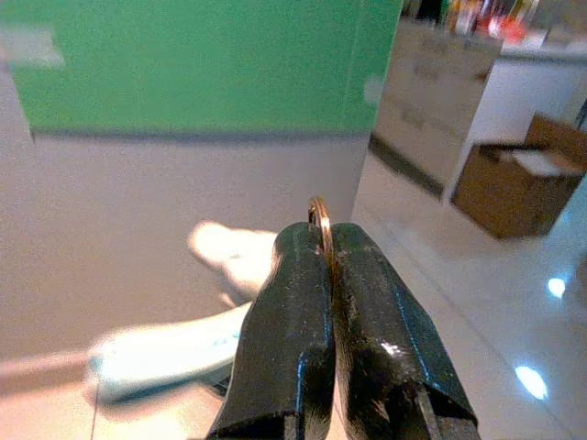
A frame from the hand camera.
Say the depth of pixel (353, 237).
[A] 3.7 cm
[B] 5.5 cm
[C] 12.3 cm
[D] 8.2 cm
D
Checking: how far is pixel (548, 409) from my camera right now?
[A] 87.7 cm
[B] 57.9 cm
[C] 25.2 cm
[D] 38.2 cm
A
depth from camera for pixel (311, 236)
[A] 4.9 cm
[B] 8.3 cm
B
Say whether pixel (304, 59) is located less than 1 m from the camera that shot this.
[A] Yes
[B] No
A
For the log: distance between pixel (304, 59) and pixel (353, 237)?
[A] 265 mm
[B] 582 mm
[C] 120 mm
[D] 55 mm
B
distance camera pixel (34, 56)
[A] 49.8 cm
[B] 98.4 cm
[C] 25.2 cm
A
